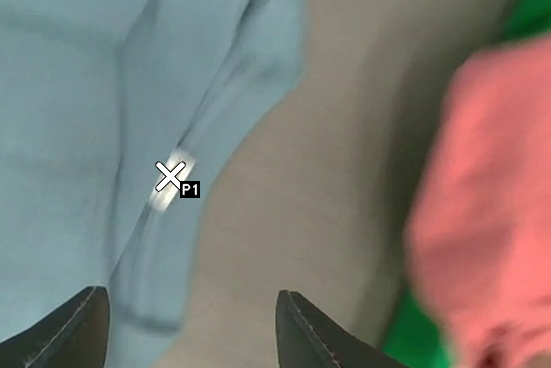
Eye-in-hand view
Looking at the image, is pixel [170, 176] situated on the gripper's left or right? left
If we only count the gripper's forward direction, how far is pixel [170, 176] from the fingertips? 12.7 centimetres
